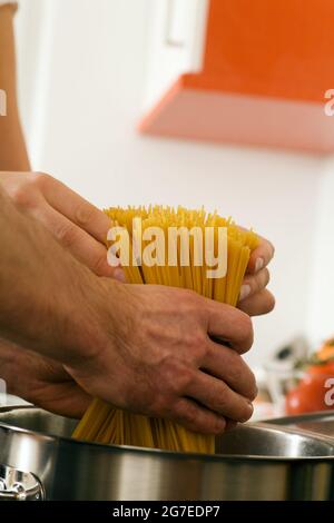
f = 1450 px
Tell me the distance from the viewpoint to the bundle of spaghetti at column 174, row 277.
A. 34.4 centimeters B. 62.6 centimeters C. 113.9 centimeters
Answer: C
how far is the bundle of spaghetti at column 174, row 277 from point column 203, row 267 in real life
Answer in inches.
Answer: 1.0 inches
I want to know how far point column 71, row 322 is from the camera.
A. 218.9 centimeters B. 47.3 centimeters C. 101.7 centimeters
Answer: C
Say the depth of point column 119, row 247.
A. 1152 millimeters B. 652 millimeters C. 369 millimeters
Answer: A
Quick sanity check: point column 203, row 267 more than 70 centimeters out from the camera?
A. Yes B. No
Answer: A
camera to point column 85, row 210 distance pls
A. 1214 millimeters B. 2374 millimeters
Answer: A
